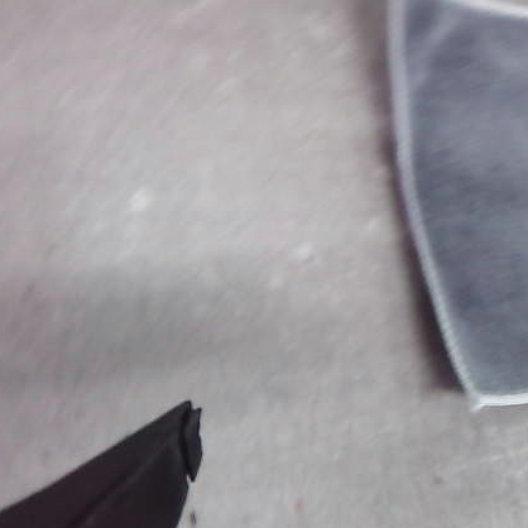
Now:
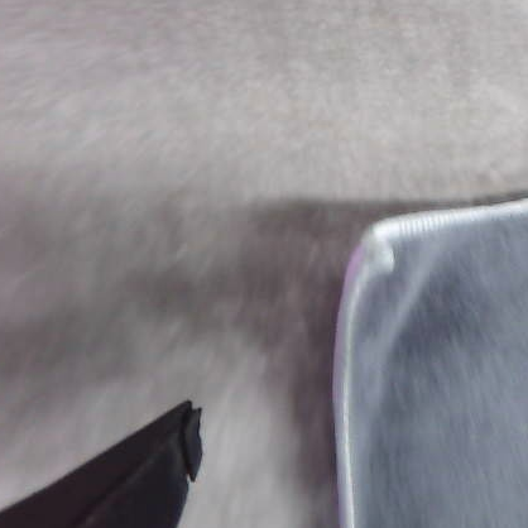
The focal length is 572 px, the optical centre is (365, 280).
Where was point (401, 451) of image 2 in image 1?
[437, 113]
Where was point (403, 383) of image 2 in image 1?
[440, 82]
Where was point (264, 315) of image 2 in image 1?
[361, 25]
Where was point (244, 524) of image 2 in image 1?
[348, 112]
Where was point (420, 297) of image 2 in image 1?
[452, 44]
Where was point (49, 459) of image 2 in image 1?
[260, 49]
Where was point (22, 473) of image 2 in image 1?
[249, 50]
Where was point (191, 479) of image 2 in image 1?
on the gripper
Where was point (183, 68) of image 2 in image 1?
out of view
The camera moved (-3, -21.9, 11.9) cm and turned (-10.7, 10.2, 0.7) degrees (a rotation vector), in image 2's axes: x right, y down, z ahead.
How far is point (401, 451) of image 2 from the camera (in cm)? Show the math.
Same point in image 1: (437, 113)
Lens distortion: small
Without the rotation = (437, 113) rotated by (10.7, -10.2, -0.7) degrees = (333, -10)
Shift in y = -10 - 451 = -461 px
Pixels from centre = -10 - 280 = -290 px
Depth = (focal length * move down - pixels from centre * move ahead) / shift = (572 * (-21.9) - (-290) * 11.9) / (-461) = (-12526.8 - (-3451)) / (-461) = -9075.8 / (-461) = 19.7 cm
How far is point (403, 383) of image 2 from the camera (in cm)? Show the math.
Same point in image 1: (440, 82)
Lens distortion: small
Without the rotation = (440, 82) rotated by (10.7, -10.2, -0.7) degrees = (336, -46)
Shift in y = -46 - 383 = -429 px
Pixels from centre = -46 - 280 = -326 px
Depth = (focal length * move down - pixels from centre * move ahead) / shift = (572 * (-21.9) - (-326) * 11.9) / (-429) = (-12526.8 - (-3879.4)) / (-429) = -8647.4 / (-429) = 20.2 cm
